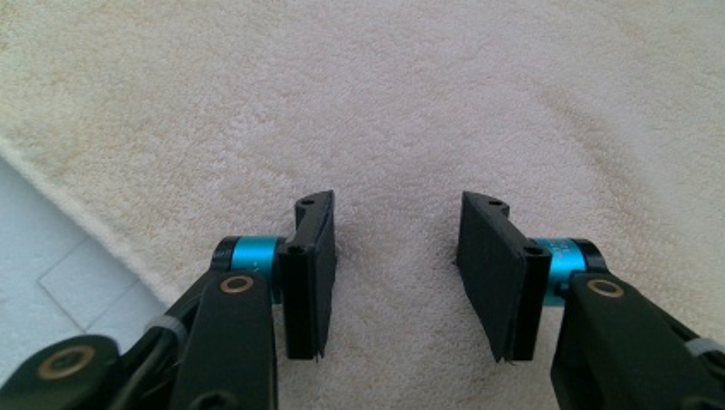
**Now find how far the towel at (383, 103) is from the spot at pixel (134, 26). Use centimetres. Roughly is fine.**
11 cm

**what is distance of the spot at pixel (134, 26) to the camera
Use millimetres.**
146 mm

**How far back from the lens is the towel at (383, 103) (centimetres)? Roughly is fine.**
12 cm

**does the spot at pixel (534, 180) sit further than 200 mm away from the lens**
no

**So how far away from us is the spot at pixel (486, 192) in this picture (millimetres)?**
107 mm

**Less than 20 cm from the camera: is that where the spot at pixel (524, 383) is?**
yes

